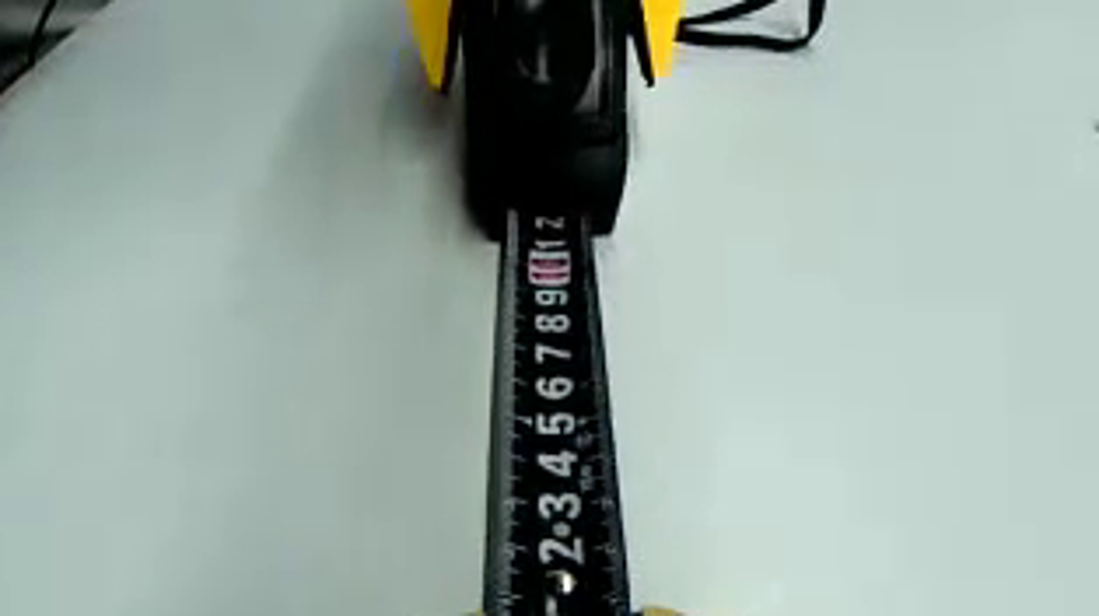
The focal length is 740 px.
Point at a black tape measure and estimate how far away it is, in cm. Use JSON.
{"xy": [554, 575], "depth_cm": 12.3}
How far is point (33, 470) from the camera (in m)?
0.15
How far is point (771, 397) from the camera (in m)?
0.17
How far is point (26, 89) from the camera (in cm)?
33.4
